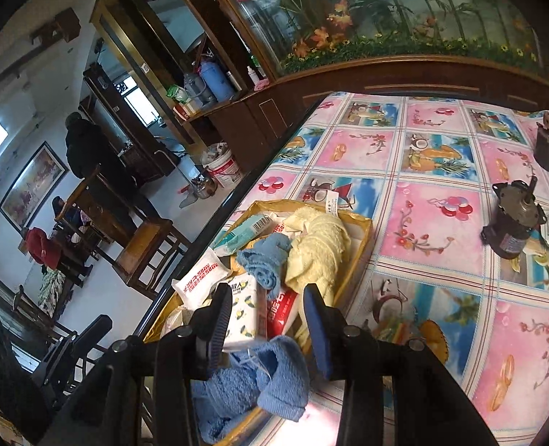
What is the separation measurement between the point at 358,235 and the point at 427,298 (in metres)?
0.097

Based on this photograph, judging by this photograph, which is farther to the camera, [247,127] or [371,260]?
[247,127]

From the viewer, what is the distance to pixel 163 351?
63 mm

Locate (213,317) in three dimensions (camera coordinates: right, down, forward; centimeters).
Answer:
(-2.7, 4.2, 9.0)

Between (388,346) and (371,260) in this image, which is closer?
(388,346)

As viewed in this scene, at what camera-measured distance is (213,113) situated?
1483 millimetres

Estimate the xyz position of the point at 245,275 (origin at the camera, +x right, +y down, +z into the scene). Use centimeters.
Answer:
(-2.7, 4.9, 20.4)

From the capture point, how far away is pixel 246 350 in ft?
0.527

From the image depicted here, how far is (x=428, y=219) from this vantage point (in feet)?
0.707

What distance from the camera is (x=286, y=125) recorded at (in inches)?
56.62

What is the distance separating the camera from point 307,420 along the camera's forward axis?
0.451ft

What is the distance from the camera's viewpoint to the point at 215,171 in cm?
186.2

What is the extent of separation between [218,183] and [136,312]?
1.384 m

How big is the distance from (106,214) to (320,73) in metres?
1.496

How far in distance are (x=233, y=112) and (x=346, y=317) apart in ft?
4.969

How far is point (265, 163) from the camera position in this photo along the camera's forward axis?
449 mm

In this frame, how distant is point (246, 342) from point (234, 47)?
1.651 metres

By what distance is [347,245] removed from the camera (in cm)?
20.6

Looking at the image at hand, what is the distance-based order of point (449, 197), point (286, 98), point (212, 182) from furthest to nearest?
1. point (212, 182)
2. point (286, 98)
3. point (449, 197)

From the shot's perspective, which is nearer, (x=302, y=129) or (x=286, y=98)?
(x=302, y=129)

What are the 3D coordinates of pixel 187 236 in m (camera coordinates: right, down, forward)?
(-0.744, 0.112, 1.821)

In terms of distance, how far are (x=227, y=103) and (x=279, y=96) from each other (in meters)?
0.356

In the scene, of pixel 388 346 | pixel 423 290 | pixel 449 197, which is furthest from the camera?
pixel 449 197
